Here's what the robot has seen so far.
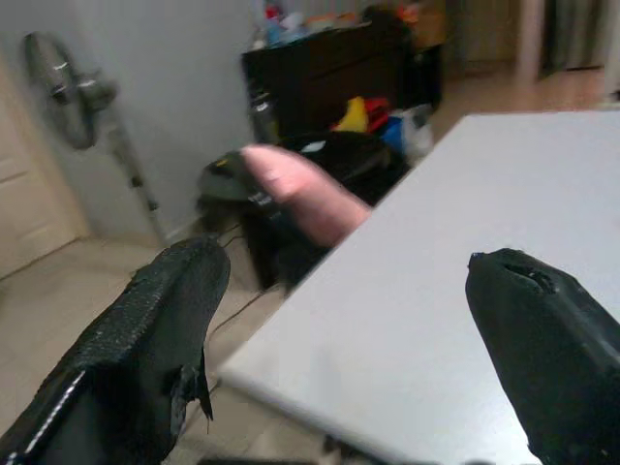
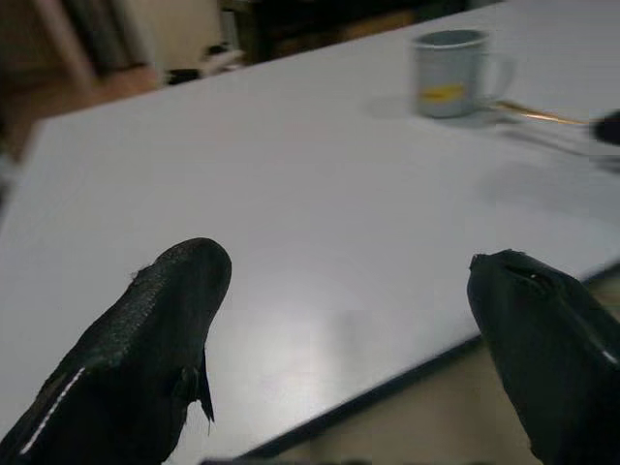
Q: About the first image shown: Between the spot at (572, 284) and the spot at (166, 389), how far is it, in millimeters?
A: 75 mm
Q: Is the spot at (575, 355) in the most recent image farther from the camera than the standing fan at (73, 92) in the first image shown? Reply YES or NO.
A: NO
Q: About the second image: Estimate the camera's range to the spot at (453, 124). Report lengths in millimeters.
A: 432 mm
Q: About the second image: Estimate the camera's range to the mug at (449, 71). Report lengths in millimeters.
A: 411 mm
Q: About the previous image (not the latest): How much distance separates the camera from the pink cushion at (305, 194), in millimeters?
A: 810 mm
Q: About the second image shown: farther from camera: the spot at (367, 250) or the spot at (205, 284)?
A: the spot at (367, 250)
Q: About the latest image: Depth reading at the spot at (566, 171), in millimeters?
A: 334 mm
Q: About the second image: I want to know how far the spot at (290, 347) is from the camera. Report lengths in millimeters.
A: 236 mm
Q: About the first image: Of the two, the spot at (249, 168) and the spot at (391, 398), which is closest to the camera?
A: the spot at (391, 398)
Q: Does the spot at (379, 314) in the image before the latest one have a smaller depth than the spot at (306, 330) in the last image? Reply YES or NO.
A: NO
